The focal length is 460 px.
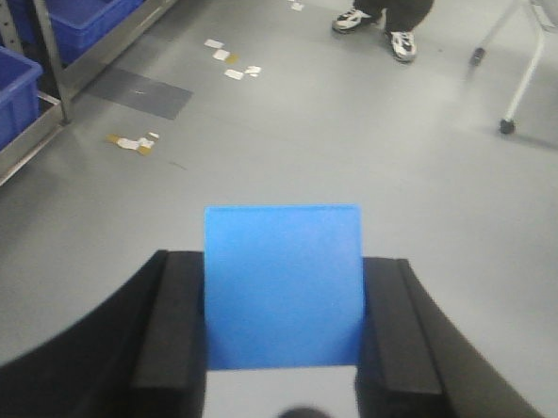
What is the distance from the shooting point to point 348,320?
0.356 ft

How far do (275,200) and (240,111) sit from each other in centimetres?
38.2

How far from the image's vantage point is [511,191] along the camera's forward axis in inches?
64.14

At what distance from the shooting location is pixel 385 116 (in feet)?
5.774

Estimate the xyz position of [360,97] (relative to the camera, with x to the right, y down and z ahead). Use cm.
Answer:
(31.9, -43.8, 181.5)

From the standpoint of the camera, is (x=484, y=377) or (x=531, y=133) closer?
(x=484, y=377)

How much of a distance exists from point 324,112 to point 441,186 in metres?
0.490

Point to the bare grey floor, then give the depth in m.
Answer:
(354, 152), 1.614 m

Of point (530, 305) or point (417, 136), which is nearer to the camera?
point (530, 305)

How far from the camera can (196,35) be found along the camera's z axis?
1905 mm

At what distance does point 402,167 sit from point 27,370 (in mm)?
1609

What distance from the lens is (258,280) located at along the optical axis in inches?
4.20

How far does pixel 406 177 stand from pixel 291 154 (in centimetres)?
39.8

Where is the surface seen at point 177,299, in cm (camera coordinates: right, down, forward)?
(-2.2, 1.9, 10.0)

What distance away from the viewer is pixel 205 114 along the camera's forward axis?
159.0cm

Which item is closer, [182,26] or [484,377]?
[484,377]

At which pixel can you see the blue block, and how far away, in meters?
(284, 284), 0.107 meters

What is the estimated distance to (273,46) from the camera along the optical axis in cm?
194.1

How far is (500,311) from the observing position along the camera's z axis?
4.358 feet
